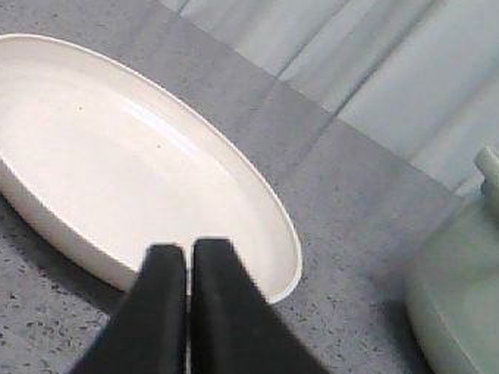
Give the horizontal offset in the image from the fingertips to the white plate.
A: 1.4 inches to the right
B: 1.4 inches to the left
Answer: B: 1.4 inches to the left
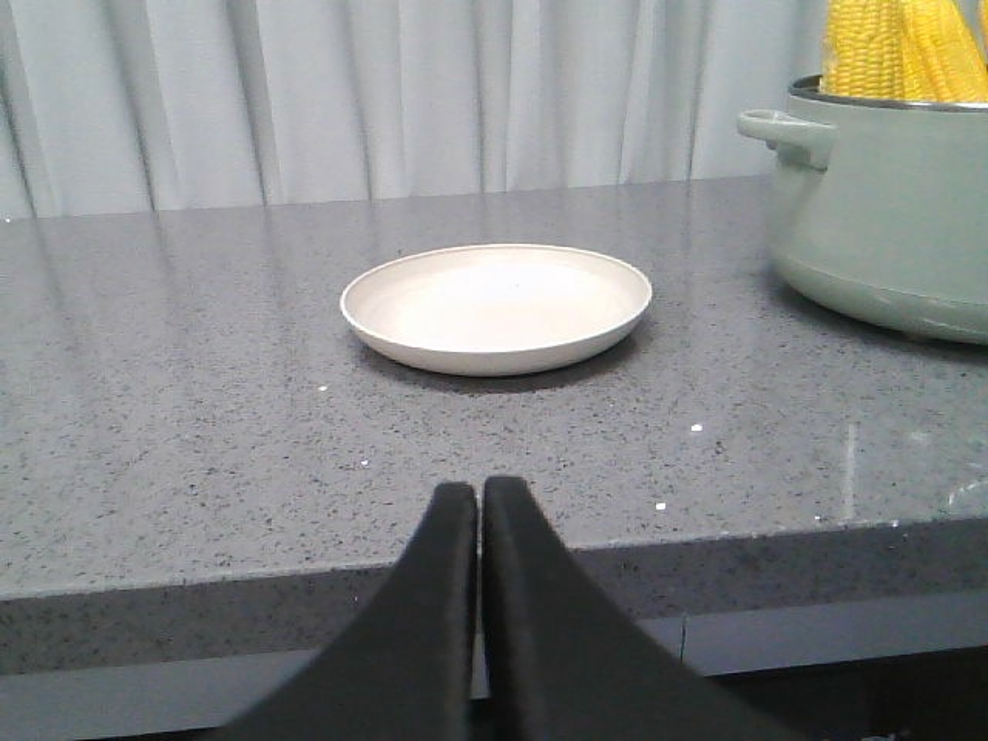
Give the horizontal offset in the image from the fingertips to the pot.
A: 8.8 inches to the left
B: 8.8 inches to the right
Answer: B: 8.8 inches to the right
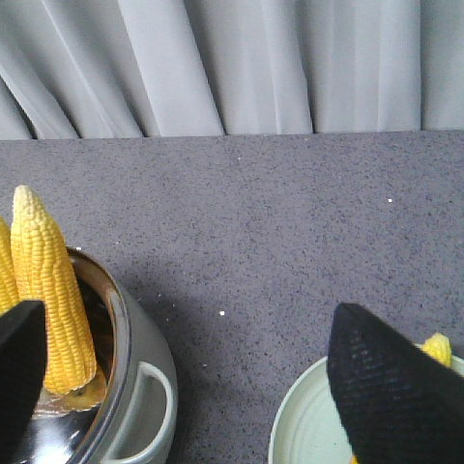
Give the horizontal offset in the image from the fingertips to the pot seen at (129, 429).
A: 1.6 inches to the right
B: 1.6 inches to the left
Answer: B: 1.6 inches to the left
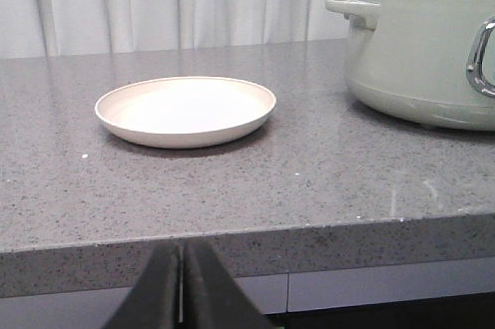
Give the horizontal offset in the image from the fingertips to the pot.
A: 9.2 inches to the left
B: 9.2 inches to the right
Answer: B: 9.2 inches to the right
